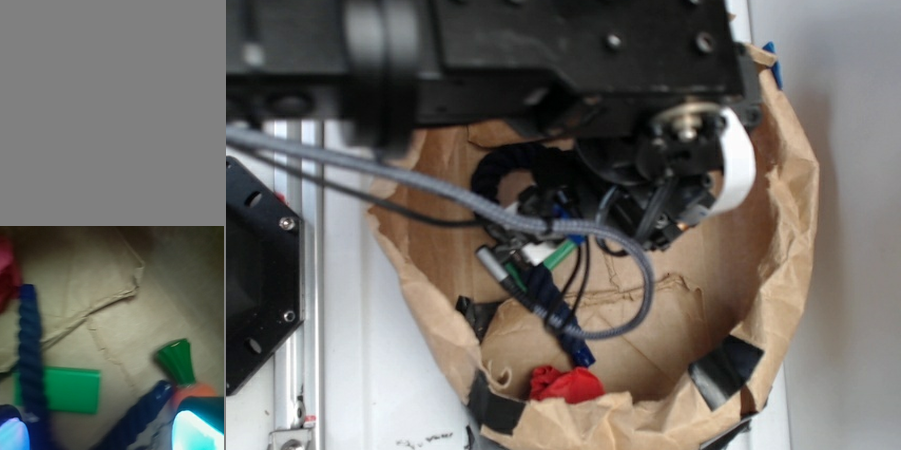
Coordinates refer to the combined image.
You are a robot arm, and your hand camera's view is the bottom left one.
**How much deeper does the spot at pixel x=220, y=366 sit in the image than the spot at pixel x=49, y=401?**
2.3 cm, approximately.

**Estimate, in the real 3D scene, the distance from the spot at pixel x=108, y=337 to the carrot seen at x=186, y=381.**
Close to 6.5 cm.

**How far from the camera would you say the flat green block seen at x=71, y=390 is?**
Its depth is about 13.3 cm.

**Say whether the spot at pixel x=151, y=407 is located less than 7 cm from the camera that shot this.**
Nope.

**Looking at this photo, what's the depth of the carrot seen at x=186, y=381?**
The depth is 13.3 cm.

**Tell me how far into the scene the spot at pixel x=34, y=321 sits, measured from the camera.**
12.9 cm, roughly.

